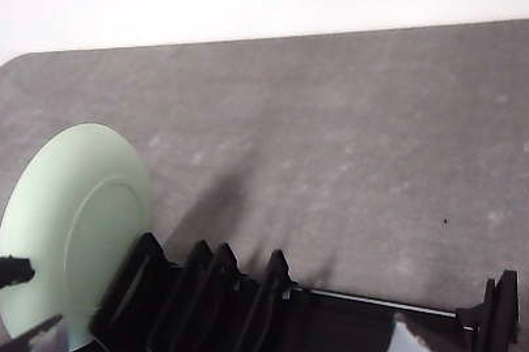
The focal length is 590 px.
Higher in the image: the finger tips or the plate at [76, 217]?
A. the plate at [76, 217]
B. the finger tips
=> A. the plate at [76, 217]
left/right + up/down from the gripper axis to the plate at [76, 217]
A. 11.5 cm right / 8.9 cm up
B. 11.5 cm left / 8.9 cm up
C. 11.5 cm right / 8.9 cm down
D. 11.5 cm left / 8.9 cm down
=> D. 11.5 cm left / 8.9 cm down
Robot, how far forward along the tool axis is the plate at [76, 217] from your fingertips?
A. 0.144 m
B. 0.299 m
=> B. 0.299 m
